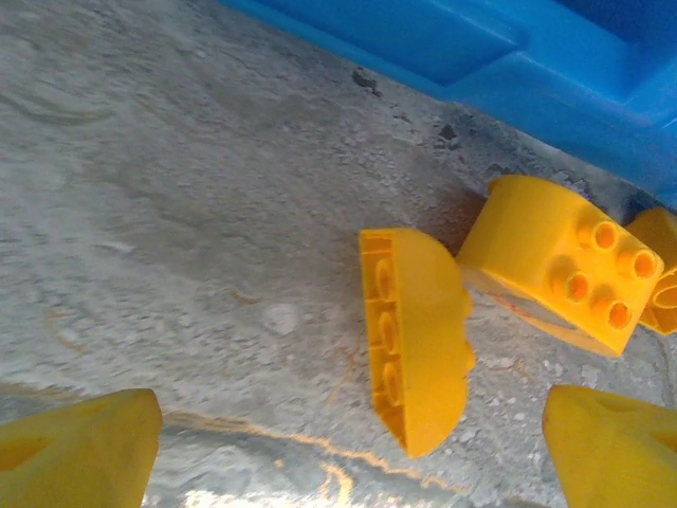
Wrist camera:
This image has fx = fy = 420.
<question>If you trim the photo inward from its left edge, which gets cut off first, the arched yellow brick located at (418, 339) or the studded yellow brick located at (561, 266)?</question>
<answer>the arched yellow brick</answer>
<question>Suppose the studded yellow brick located at (561, 266) is centered in the frame; which way should the camera turn to center the arched yellow brick located at (418, 339) instead, right or left?</question>
<answer>left</answer>
